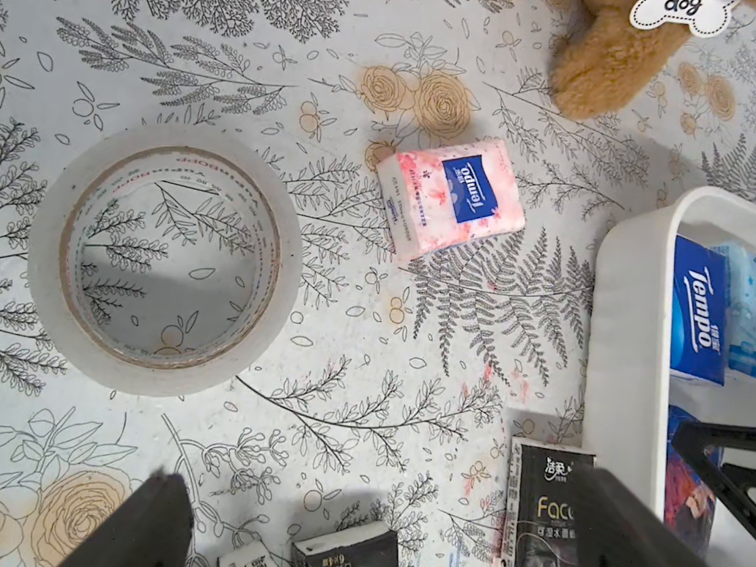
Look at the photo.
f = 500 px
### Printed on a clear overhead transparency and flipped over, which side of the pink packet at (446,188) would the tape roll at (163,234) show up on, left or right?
right

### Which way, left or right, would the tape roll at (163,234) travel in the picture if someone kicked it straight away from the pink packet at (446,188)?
left

